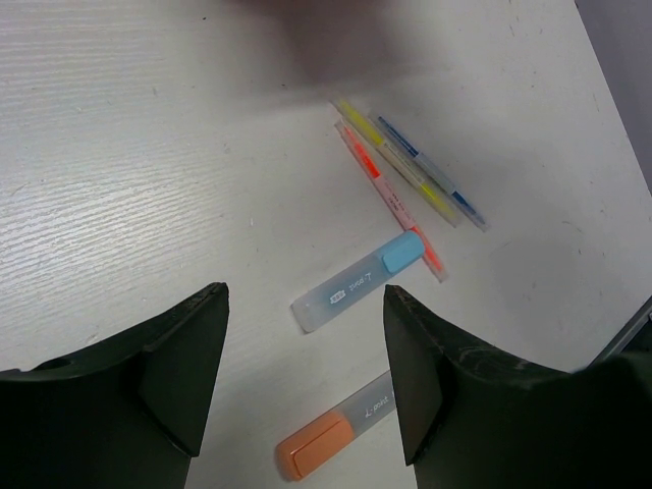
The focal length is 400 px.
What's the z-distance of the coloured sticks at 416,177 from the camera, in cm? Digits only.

33.0

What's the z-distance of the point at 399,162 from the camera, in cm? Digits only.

32.5

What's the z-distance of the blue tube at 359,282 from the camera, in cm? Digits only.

27.4

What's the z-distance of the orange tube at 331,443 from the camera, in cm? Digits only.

24.0

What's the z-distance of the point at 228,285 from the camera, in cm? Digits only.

24.3

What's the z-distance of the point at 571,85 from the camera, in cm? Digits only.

50.4

